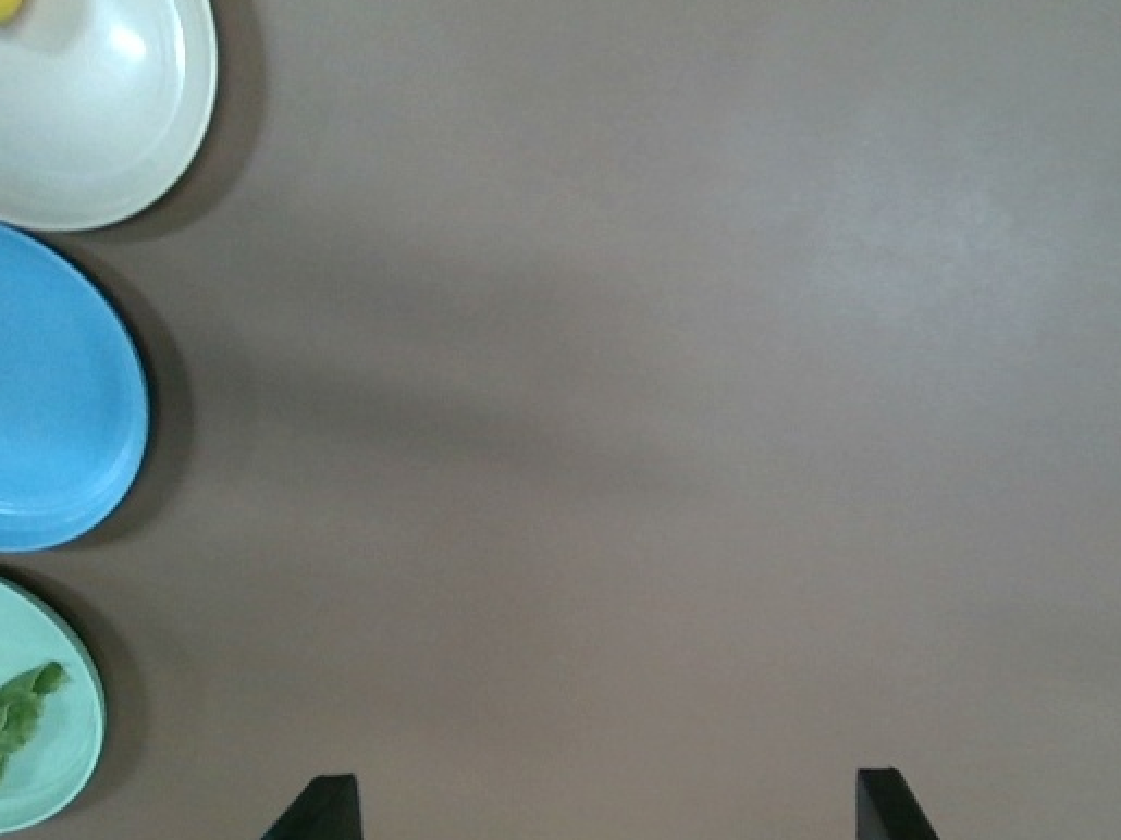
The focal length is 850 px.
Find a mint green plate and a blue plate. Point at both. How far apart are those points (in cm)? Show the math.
Mint green plate: pixel (16, 634), depth ≈ 54.1 cm
Blue plate: pixel (55, 375), depth ≈ 49.6 cm
Offset across the image ≈ 17.3 cm
Depth offset = 54.1 − 49.6 = 4.5 cm
Straight-line distance = √(offset across the image² + depth offset²) = √(17.3² + 4.5²) = 17.9 cm
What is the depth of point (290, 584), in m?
0.54
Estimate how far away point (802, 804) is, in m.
0.58
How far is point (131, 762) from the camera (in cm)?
57.6
